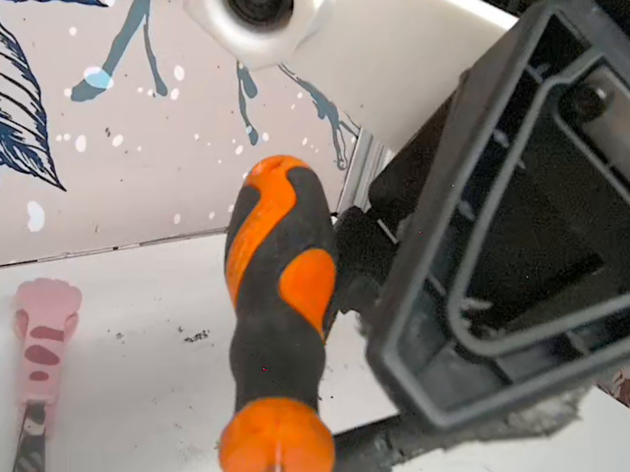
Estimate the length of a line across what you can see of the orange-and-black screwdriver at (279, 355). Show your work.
Actual size ≈ 1.8 cm
Edge pixels: (229, 355), (324, 356)
Size in pixels = √((324 − 229)² + (356 − 355)²) = 95 px
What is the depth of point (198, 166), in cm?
67.7
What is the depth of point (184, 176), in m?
0.668
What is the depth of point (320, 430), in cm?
10.3
